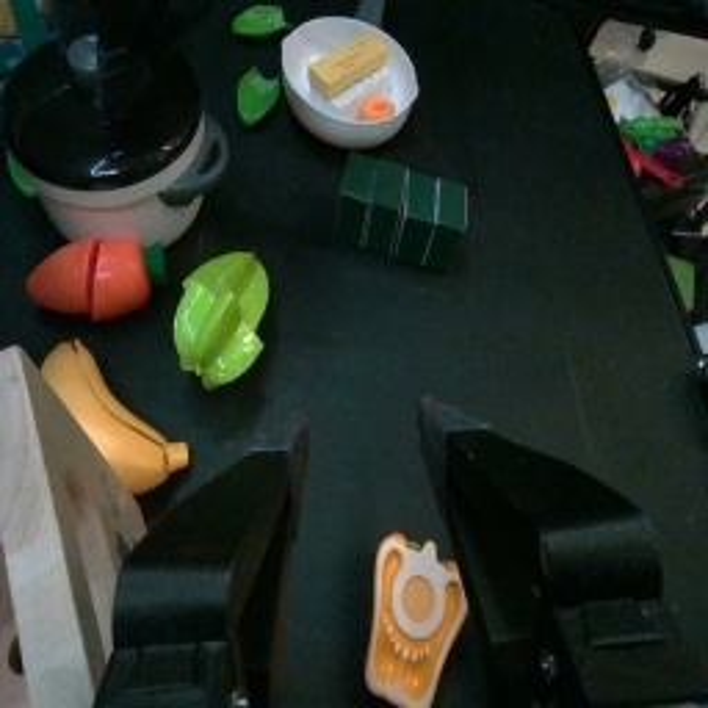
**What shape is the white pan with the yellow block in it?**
Round.

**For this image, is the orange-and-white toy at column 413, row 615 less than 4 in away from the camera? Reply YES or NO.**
NO

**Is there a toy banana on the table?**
Yes, there is.

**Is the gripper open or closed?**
It is open.

